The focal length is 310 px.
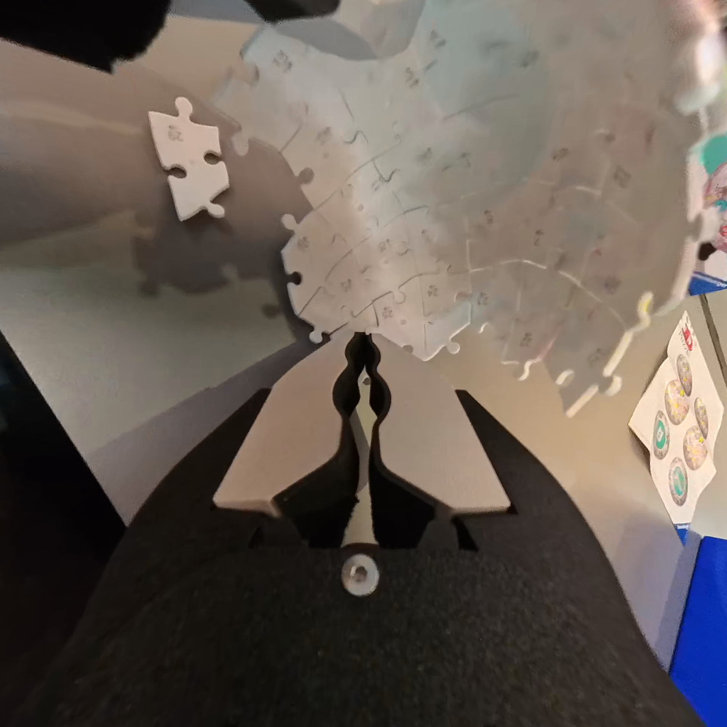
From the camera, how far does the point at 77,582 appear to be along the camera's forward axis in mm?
95

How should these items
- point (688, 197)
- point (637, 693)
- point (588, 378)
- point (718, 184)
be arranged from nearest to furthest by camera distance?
1. point (637, 693)
2. point (688, 197)
3. point (588, 378)
4. point (718, 184)

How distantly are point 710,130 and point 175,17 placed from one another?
0.587 ft

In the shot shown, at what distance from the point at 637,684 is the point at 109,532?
13.1cm

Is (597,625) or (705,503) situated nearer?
(597,625)

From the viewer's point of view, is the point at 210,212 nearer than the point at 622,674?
No

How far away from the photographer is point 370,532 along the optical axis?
14.0cm

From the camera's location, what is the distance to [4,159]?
0.09 m

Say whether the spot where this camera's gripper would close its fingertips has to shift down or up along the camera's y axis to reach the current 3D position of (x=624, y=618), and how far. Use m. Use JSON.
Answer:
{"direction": "down", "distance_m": 0.051}

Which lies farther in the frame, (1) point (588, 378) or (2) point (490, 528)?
(1) point (588, 378)

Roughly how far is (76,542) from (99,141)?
0.435 ft

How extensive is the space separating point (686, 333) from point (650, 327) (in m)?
0.09

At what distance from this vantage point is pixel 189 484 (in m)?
0.07

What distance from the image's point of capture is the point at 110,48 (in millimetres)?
43

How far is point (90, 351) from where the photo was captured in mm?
99

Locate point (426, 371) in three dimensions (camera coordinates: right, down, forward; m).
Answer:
(0.021, 0.003, 0.102)

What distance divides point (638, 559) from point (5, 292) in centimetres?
41.1

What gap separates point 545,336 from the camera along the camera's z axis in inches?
4.17

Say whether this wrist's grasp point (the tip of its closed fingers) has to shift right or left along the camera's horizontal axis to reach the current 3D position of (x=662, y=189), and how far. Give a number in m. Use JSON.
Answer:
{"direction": "right", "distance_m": 0.063}

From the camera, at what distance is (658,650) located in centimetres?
25.2

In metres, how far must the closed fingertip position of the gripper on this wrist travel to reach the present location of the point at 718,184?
0.44

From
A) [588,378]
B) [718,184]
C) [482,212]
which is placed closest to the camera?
[588,378]

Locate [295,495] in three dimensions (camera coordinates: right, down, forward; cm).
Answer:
(-1.5, 2.8, 6.5)

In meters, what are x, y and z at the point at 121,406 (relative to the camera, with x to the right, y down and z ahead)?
(-0.080, 0.014, 0.101)

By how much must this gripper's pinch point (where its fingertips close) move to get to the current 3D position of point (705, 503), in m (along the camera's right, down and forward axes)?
(0.370, 0.162, 0.187)

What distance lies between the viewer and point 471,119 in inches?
3.73

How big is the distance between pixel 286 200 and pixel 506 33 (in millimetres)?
93
